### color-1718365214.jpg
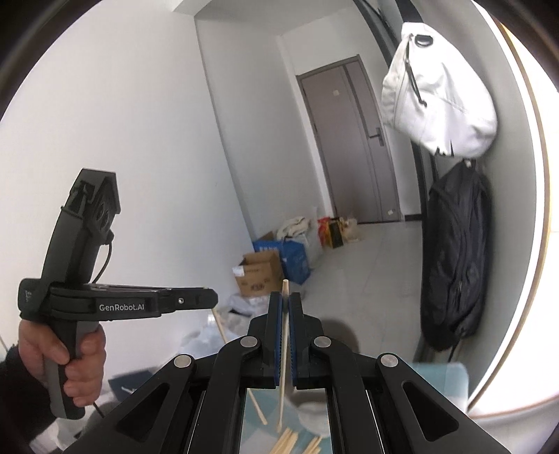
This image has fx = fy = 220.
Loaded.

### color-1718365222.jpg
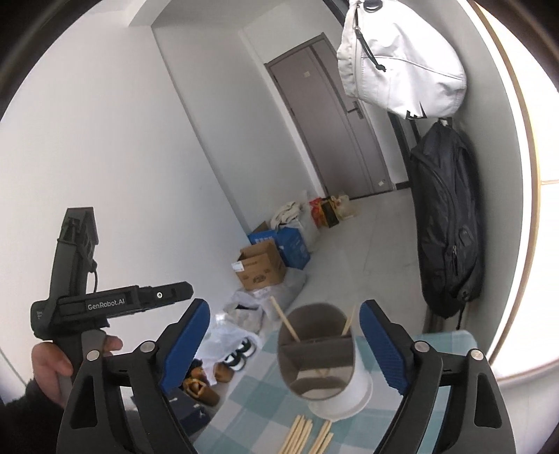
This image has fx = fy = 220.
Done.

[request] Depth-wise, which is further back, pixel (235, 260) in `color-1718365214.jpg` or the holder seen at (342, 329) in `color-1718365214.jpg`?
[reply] Pixel (235, 260) in `color-1718365214.jpg`.
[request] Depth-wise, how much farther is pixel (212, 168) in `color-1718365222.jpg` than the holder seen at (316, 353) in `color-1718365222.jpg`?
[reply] 108.8 cm.
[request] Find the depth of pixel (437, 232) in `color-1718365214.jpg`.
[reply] 38.3 cm.
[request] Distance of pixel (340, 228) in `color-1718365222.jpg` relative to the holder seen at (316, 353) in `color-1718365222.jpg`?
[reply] 172.1 cm.
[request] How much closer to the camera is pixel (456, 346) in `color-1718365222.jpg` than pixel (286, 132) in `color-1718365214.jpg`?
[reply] 170.6 cm.
